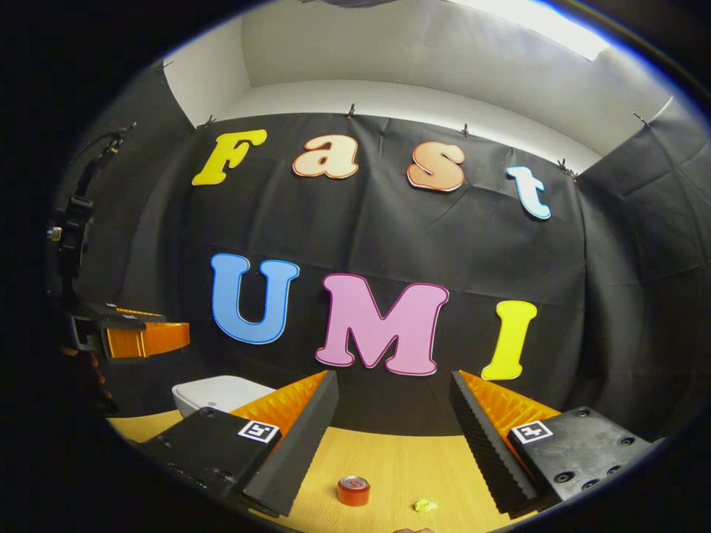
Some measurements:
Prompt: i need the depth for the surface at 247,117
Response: 791 mm

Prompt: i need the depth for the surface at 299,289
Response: 640 mm

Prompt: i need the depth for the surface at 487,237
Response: 620 mm

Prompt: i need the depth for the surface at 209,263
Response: 677 mm

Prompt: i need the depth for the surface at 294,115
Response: 789 mm

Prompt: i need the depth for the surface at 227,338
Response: 652 mm

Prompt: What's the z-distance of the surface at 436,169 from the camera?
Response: 701 mm

